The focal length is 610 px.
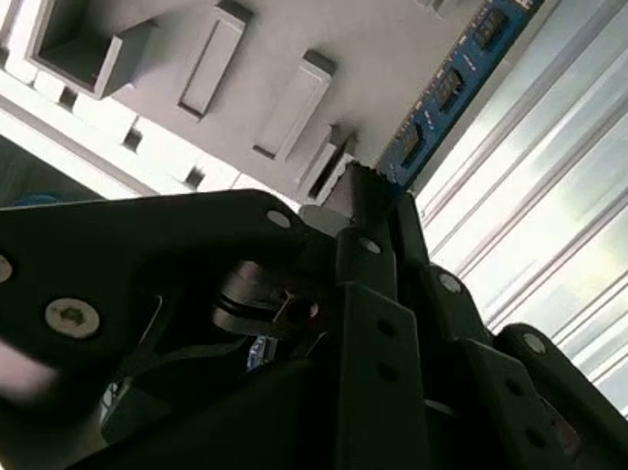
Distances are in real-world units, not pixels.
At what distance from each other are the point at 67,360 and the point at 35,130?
0.312 m

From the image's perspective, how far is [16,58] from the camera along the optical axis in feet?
1.074

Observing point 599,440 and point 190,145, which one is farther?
point 190,145

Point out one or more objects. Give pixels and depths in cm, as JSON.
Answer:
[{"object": "ram", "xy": [457, 74], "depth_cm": 15.3}]

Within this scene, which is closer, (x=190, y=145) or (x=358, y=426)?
(x=358, y=426)

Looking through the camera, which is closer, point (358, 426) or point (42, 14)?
point (358, 426)

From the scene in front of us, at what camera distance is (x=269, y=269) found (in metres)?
0.113

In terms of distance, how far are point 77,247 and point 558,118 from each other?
0.280m

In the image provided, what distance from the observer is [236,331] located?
0.367 ft

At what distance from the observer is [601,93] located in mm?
300

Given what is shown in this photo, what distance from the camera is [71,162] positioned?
1.153 ft

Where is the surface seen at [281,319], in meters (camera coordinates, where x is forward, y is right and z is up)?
(0.115, -0.006, -0.016)

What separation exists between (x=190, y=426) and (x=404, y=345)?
37 mm

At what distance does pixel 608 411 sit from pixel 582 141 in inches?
9.18

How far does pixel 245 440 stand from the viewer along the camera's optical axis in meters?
0.073

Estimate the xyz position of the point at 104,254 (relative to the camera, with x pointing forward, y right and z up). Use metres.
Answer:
(0.088, -0.030, -0.003)

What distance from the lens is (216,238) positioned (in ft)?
0.339

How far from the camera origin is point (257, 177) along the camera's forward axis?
336 millimetres
